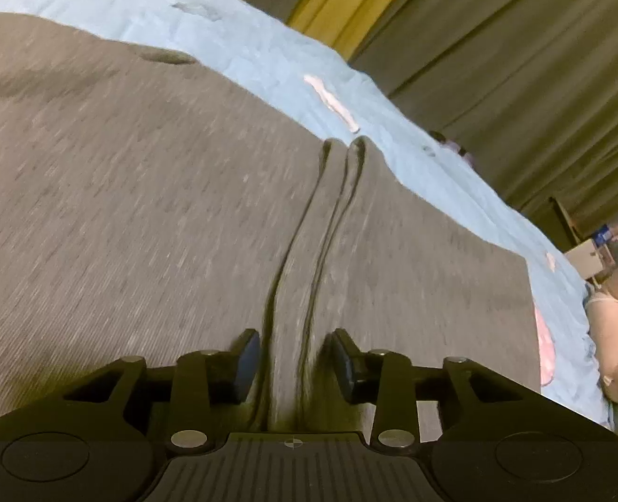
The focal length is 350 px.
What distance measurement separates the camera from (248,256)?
0.165 meters

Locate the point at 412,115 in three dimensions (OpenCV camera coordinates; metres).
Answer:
(0.387, -0.503, 1.195)

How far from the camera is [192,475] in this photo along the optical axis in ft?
0.161

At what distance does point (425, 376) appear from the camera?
0.092 metres

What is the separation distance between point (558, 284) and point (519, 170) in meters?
0.866

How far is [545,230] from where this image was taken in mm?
1233

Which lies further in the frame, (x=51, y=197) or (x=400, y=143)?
(x=400, y=143)

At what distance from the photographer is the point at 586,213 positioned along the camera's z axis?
124.6 cm

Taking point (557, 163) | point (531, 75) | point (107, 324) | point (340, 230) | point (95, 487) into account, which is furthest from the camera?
point (557, 163)

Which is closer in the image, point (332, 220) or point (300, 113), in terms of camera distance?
point (332, 220)

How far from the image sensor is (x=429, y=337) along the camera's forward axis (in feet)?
0.687

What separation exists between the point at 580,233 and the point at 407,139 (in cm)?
128.9

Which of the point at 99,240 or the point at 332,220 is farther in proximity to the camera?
the point at 332,220

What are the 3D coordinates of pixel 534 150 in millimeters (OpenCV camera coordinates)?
(901, -404, 1148)

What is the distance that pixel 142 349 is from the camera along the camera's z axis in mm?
117

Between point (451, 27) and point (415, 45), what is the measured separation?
14.9 centimetres

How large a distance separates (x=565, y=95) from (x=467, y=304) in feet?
4.153

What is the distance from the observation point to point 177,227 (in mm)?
154

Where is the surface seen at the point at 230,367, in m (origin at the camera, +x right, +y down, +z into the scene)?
(-0.022, 0.034, 0.095)

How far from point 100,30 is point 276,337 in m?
0.301

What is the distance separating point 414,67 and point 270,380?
1.217 metres

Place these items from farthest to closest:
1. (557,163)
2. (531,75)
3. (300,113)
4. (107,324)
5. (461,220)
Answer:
(557,163) > (531,75) > (461,220) > (300,113) > (107,324)

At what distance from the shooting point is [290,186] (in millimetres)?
208
